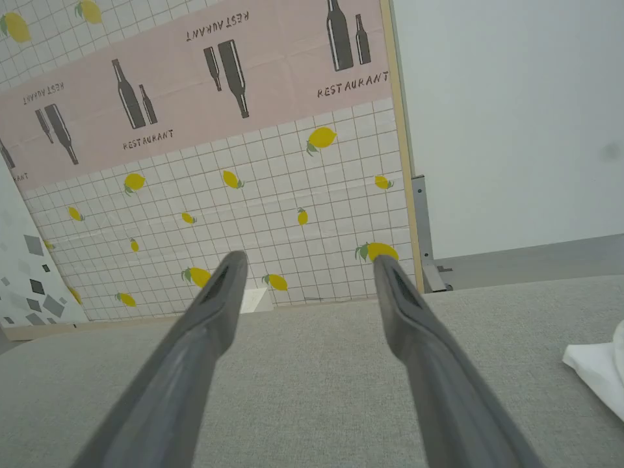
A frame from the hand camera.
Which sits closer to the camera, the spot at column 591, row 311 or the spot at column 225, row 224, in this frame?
the spot at column 591, row 311
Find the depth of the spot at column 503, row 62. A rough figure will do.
approximately 85cm
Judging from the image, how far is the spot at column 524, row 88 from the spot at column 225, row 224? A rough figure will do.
approximately 92cm
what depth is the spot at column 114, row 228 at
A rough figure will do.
approximately 105cm
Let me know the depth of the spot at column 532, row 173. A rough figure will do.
approximately 94cm
